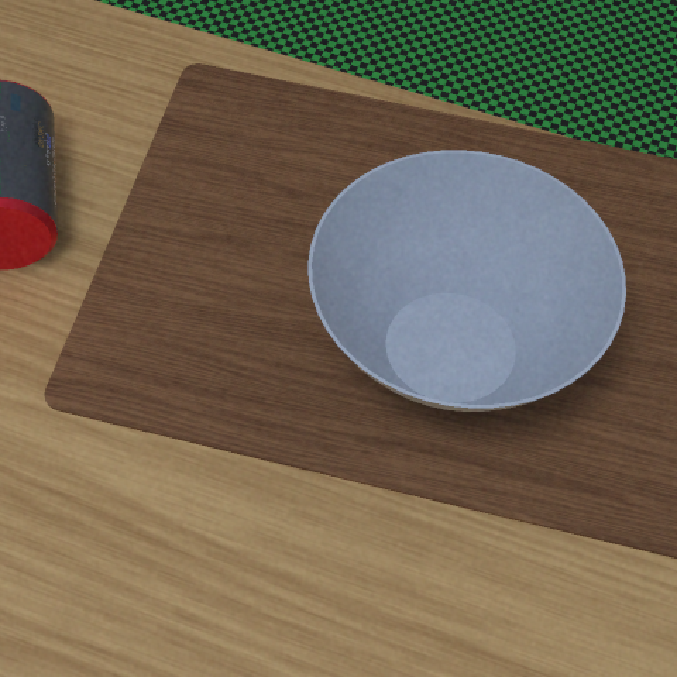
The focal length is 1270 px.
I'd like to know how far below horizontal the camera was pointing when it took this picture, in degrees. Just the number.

57

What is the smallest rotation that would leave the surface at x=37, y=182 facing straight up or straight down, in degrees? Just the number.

51

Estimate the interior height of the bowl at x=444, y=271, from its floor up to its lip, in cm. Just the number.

8

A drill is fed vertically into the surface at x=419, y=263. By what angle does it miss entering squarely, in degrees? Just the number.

56

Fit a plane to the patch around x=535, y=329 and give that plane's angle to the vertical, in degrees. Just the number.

34

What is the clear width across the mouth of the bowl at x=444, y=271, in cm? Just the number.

18

